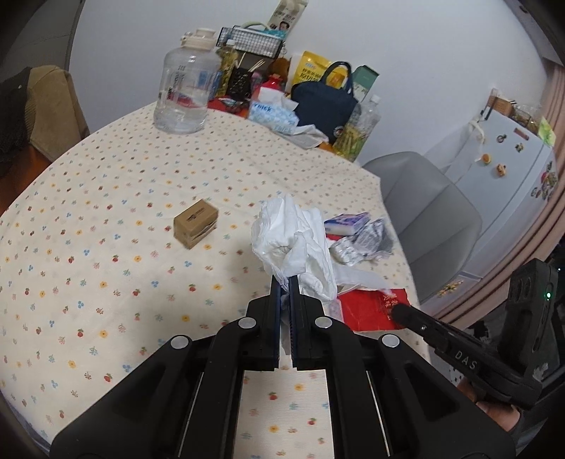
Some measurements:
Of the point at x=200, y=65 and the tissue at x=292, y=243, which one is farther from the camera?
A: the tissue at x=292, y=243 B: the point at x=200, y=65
B: the point at x=200, y=65
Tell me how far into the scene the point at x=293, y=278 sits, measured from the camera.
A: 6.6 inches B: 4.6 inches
B: 4.6 inches
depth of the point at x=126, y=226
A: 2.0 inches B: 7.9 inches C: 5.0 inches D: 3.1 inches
B: 7.9 inches
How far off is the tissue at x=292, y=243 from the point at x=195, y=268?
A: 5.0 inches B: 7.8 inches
A: 5.0 inches
